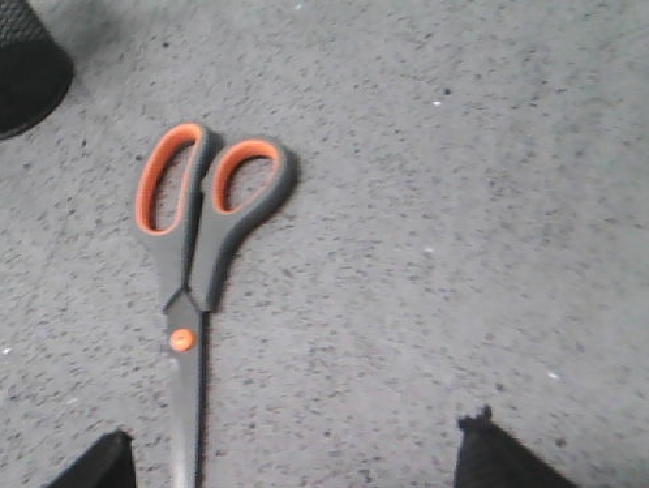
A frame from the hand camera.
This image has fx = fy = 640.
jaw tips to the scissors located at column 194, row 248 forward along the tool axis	182 millimetres.
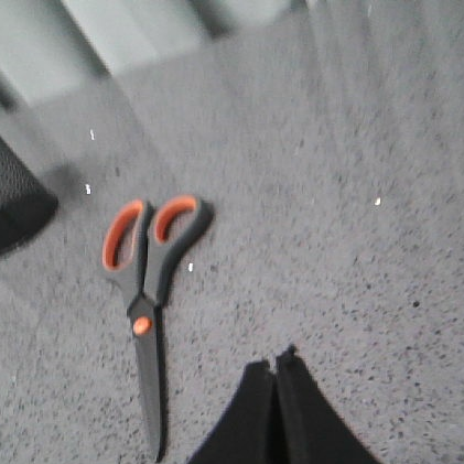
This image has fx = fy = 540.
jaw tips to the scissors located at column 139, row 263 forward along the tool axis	216 millimetres.
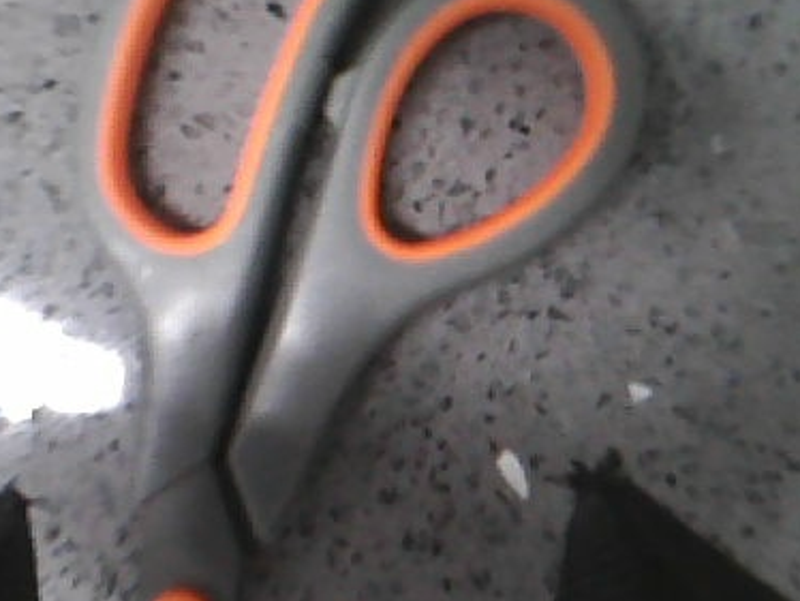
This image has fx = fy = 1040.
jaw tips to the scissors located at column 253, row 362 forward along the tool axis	41 millimetres.
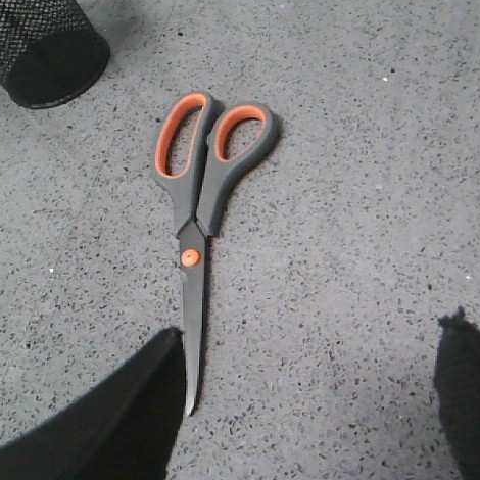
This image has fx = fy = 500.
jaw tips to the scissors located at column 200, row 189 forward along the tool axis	188 millimetres.
